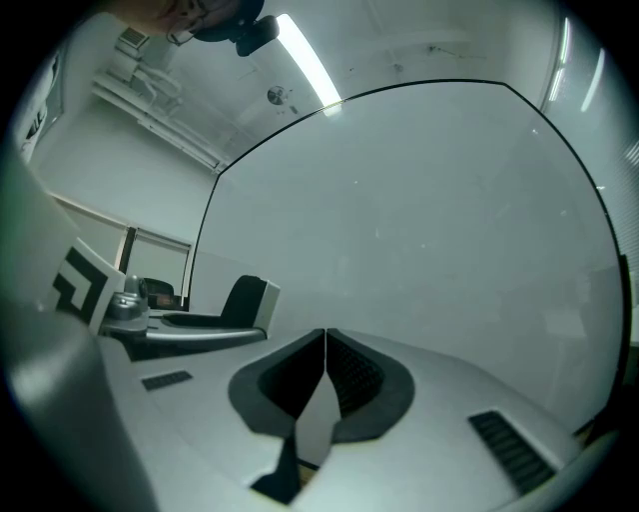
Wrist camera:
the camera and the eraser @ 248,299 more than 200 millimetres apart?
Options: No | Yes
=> No
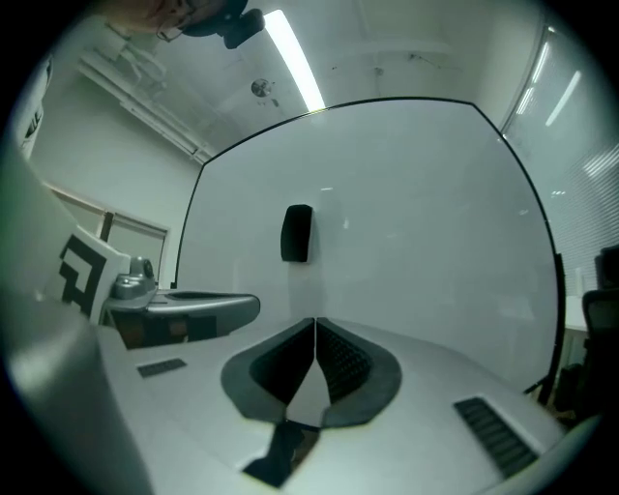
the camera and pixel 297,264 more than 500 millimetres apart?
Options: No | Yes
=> No
